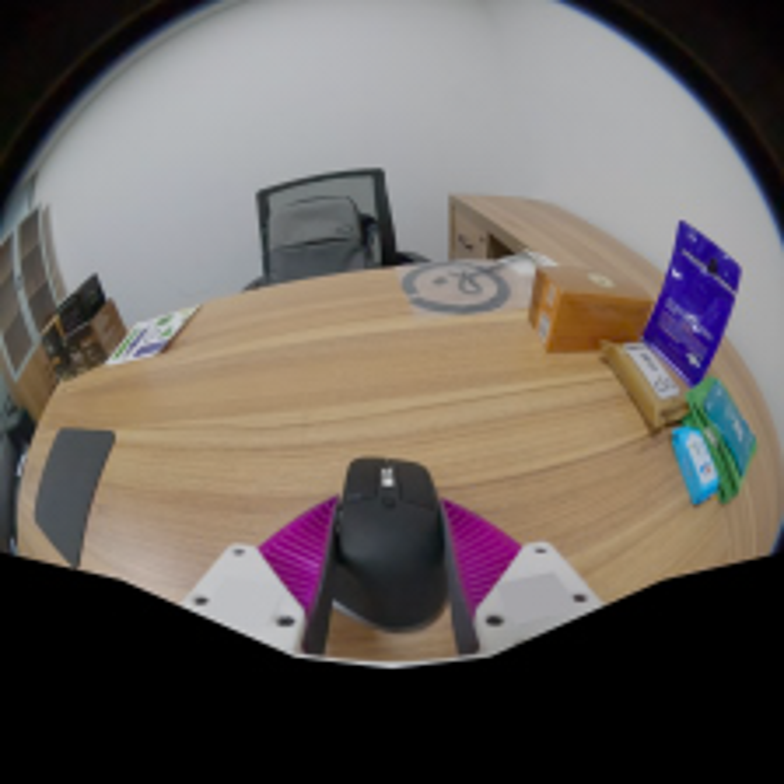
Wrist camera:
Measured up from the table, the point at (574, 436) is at 0.0 centimeters.
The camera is 20.4 centimeters above the table.
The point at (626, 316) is 5.0 centimeters above the table.
